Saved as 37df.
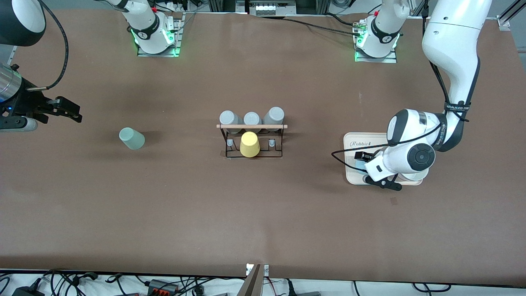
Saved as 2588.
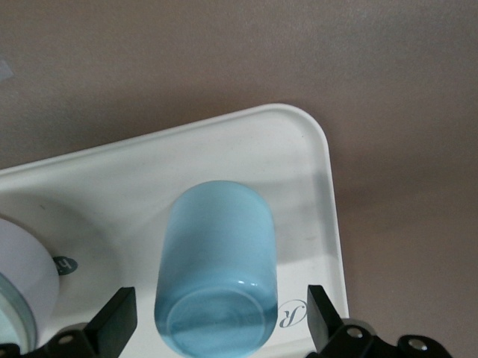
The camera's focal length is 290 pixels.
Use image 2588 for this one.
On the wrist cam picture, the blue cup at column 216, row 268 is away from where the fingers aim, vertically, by 29 mm up.
